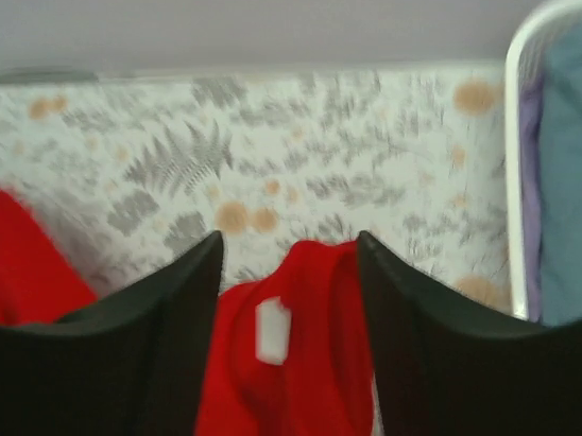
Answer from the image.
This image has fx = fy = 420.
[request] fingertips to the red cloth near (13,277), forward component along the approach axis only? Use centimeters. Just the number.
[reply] 11.6
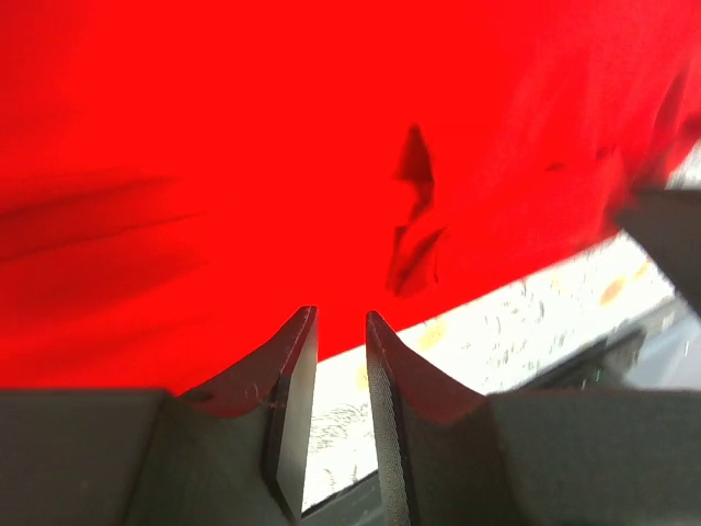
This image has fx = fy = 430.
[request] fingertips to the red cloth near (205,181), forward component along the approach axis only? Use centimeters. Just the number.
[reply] 4.1
